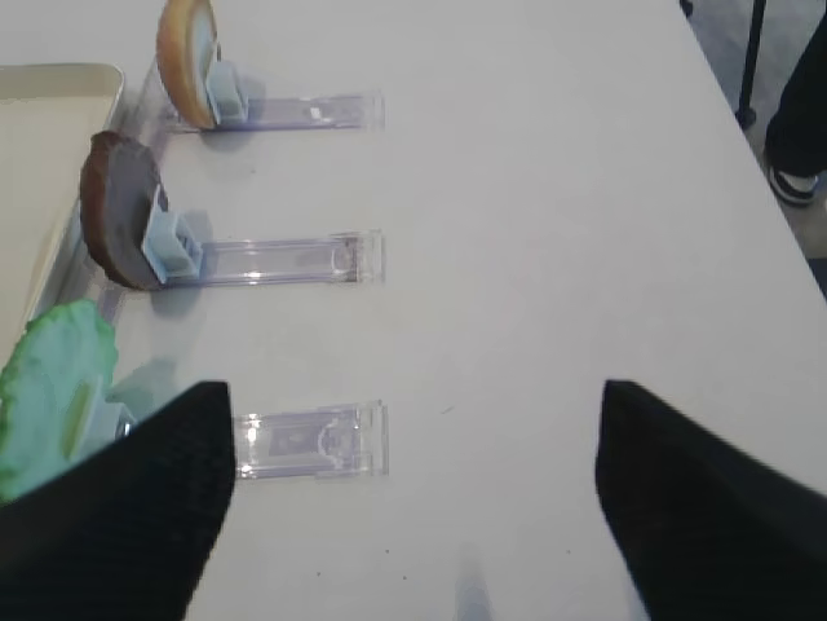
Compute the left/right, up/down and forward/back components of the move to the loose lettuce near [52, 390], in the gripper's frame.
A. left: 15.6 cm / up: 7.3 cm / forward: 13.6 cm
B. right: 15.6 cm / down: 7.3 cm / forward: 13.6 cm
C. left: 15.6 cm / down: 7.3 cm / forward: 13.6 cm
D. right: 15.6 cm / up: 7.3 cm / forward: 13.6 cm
C
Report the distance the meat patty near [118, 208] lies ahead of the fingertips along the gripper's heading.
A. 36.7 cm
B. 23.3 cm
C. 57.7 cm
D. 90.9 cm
B
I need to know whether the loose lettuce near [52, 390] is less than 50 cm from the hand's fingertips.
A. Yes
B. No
A
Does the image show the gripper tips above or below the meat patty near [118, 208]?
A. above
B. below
B
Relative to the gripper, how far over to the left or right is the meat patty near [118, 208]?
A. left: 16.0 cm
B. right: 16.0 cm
A
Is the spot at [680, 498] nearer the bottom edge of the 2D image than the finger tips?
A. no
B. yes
B
